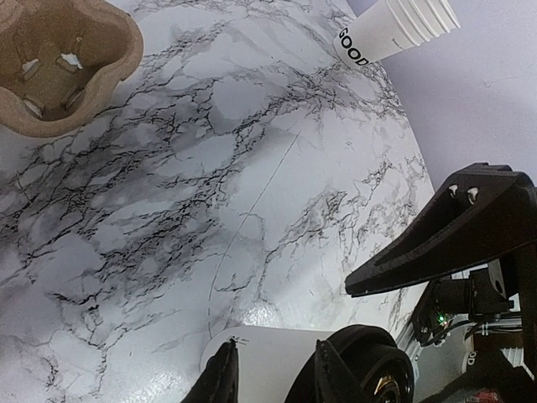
For the gripper to line up with the cup near (392, 27), what vertical move in the gripper's own frame is needed? Answer in a sentence.
Answer:
To line the gripper up with the cup near (392, 27) in its own frame, it must move 17.7 centimetres up.
Tell me the along-axis distance from the gripper's tips to the cup near (392, 27). Answer in a sentence.
Answer:
For the fingertips to be even with the cup near (392, 27), the arm must advance 30.4 centimetres.
Based on this wrist cam shot, is the cup near (392, 27) left of where the TCP is now?
Answer:
no
